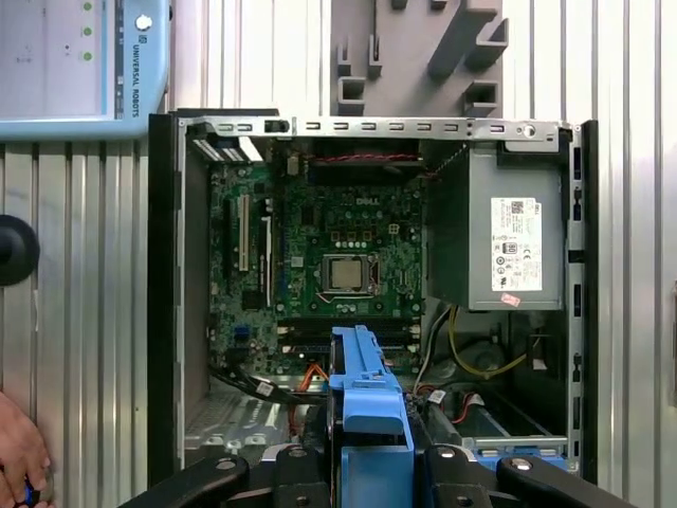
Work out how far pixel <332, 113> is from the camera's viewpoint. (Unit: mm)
495mm or so.

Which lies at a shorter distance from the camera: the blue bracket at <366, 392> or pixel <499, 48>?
That's the blue bracket at <366, 392>.

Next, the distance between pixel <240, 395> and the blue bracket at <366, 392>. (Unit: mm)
Best guess: 369mm.

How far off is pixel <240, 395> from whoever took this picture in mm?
It's about 471mm away.

